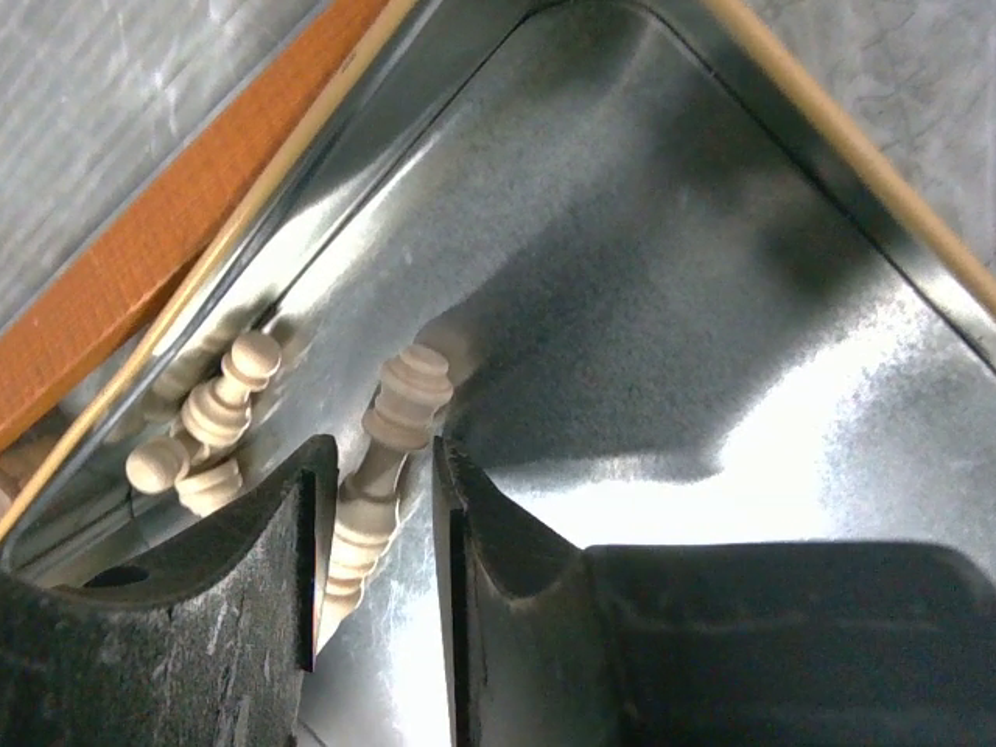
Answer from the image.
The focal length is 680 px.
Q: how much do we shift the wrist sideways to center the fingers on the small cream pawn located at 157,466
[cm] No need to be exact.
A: left 5
